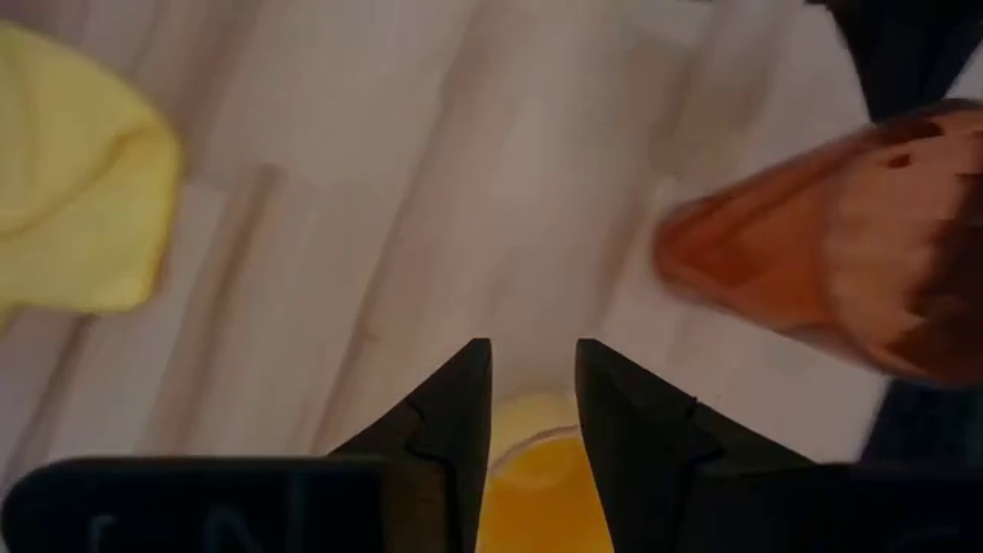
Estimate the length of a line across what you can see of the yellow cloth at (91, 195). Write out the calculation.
Physical span ≈ 13.0 cm
Edges: (91, 62), (91, 311)
Span in pixels = 311 − 62 = 249 px
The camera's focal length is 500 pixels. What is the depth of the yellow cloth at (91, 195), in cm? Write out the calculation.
Depth = focal length × physical span / span in pixels = 500 × 13.0 / 249 = 26.1 cm
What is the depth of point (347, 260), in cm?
28.6
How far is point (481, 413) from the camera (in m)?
0.083
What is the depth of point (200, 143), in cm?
27.3
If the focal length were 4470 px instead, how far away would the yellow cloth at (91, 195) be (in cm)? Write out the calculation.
Depth = focal length × physical span / span in pixels = 4470 × 13.0 / 249 = 233.4 cm
